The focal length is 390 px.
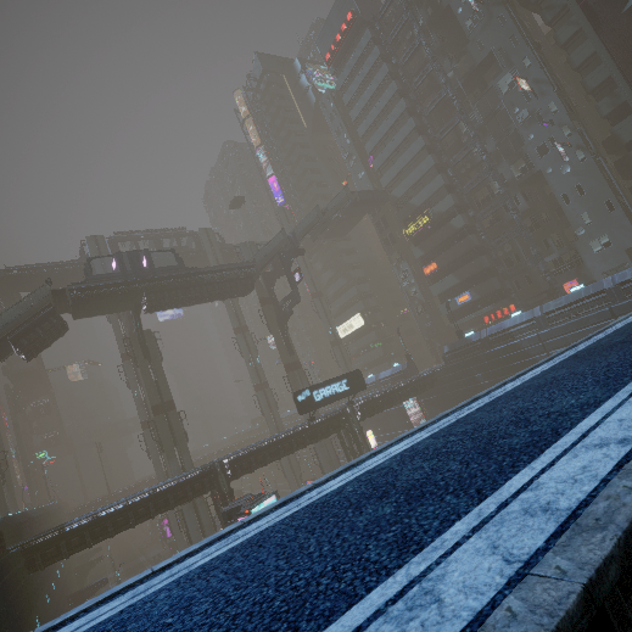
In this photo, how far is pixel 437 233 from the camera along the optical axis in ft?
172

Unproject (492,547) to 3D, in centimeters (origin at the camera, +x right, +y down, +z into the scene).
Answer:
(107, 140, 229)

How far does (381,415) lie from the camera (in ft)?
178

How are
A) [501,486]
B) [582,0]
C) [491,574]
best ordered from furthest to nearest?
[582,0] > [501,486] > [491,574]

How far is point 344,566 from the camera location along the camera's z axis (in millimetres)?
2827

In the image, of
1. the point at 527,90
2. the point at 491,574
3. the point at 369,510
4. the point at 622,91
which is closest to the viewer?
the point at 491,574

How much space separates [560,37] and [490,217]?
18741mm

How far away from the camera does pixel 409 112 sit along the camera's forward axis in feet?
175

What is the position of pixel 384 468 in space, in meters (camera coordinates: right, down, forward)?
(0.97, 2.17, 5.46)

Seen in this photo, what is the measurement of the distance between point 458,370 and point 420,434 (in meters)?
38.3

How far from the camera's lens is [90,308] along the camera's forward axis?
36.6m

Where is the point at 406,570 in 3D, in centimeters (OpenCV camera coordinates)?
(58, 162, 242)

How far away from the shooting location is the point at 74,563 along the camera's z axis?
56960 mm

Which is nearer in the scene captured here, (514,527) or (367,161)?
(514,527)

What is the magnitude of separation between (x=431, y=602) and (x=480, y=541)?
61cm

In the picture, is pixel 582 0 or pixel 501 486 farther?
pixel 582 0

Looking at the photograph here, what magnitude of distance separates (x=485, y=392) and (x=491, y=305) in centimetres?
4354

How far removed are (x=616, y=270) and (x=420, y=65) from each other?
1427 inches

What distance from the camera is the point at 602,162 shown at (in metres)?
39.3

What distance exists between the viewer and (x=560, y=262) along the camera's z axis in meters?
44.6

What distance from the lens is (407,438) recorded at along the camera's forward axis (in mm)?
7199

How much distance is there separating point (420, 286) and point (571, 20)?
109ft
